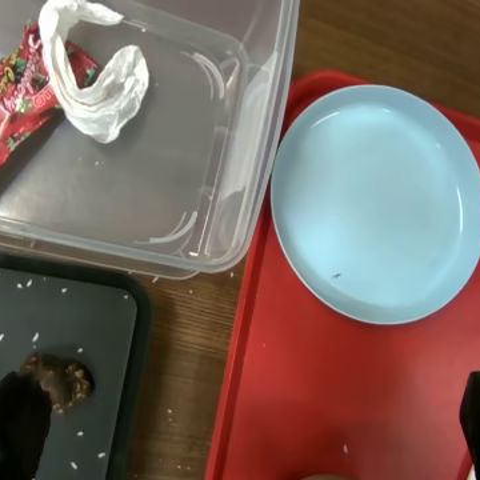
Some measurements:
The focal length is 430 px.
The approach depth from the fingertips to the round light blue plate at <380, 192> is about 26 cm.
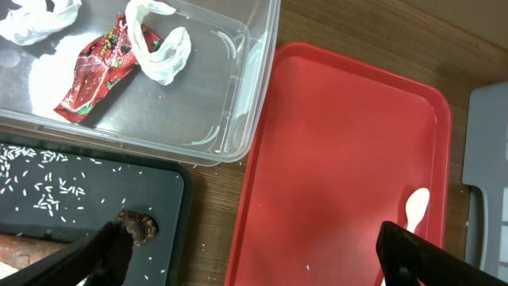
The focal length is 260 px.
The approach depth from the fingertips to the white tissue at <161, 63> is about 22 cm.
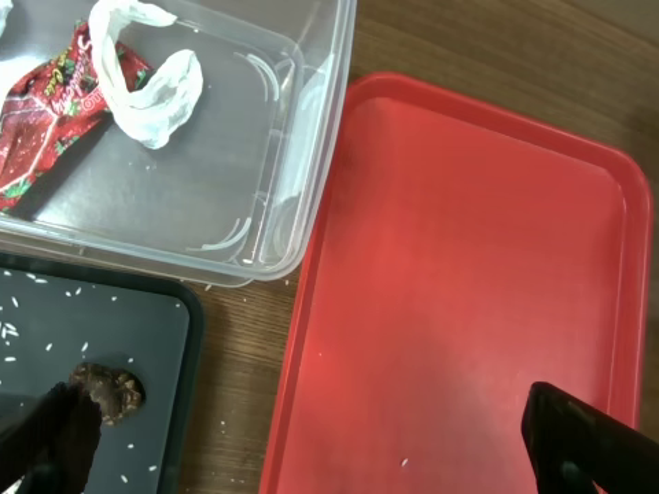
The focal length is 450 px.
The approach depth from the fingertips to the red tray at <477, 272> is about 24 cm.
